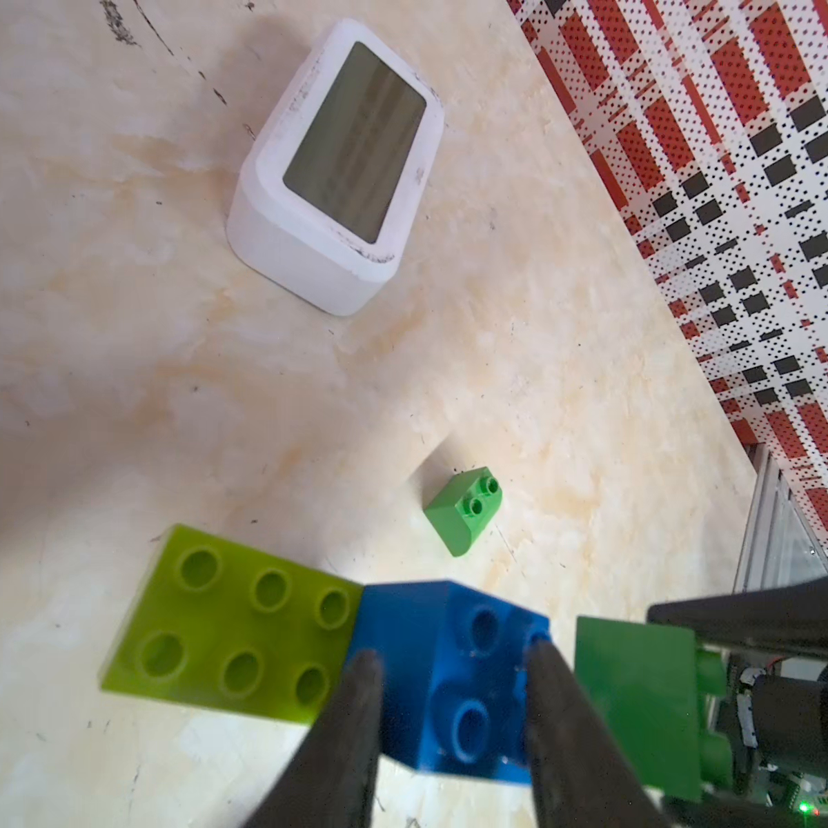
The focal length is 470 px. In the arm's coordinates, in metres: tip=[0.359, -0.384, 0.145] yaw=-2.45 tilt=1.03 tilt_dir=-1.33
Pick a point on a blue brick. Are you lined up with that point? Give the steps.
Blue brick: pixel (456, 681)
Going straight down, the gripper lands at: (450, 672)
Gap right in the picture ≈ -0.003 m
Gap up in the picture ≈ 0.000 m
Picture right, in the arm's axes = (cos(yaw), sin(yaw)) = (cos(-2.45), sin(-2.45)) = (-0.770, -0.638)
Picture up, in the arm's axes = (-sin(yaw), cos(yaw)) = (0.638, -0.770)
Move = gap right × picture right + gap up × picture up = -0.003 × (-0.770, -0.638) + 0.000 × (0.638, -0.770) = (0.002, 0.002) m
Target = tip + move = (0.359, -0.384) + (0.002, 0.002) = (0.361, -0.382) m
Length of the move = √(0.002² + 0.002²) = 0.003 m
Lined up (within 0.02 m)? 0.003 < 0.02, so yes
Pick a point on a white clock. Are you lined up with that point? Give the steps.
White clock: pixel (333, 165)
Going straight down, the gripper lands at: (450, 672)
Gap right in the picture ≈ -0.015 m
Gap up in the picture ≈ 0.192 m
Picture right, in the arm's axes = (cos(yaw), sin(yaw)) = (cos(-2.45), sin(-2.45)) = (-0.770, -0.638)
Picture up, in the arm's axes = (-sin(yaw), cos(yaw)) = (0.638, -0.770)
Move = gap right × picture right + gap up × picture up = -0.015 × (-0.770, -0.638) + 0.192 × (0.638, -0.770) = (0.134, -0.138) m
Target = tip + move = (0.359, -0.384) + (0.134, -0.138) = (0.493, -0.522) m
Length of the move = √(0.134² + (-0.138)²) = 0.192 m
Lined up (within 0.02 m)? 0.192 ≥ 0.02, so no
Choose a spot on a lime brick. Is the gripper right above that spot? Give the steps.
Lime brick: pixel (232, 631)
Going straight down, the gripper lands at: (450, 672)
Gap right in the picture ≈ -0.038 m
Gap up in the picture ≈ 0.008 m
Picture right, in the arm's axes = (cos(yaw), sin(yaw)) = (cos(-2.45), sin(-2.45)) = (-0.770, -0.638)
Picture up, in the arm's axes = (-sin(yaw), cos(yaw)) = (0.638, -0.770)
Move = gap right × picture right + gap up × picture up = -0.038 × (-0.770, -0.638) + 0.008 × (0.638, -0.770) = (0.034, 0.018) m
Target = tip + move = (0.359, -0.384) + (0.034, 0.018) = (0.393, -0.366) m
Length of the move = √(0.034² + 0.018²) = 0.038 m
Lined up (within 0.02 m)? 0.038 ≥ 0.02, so no
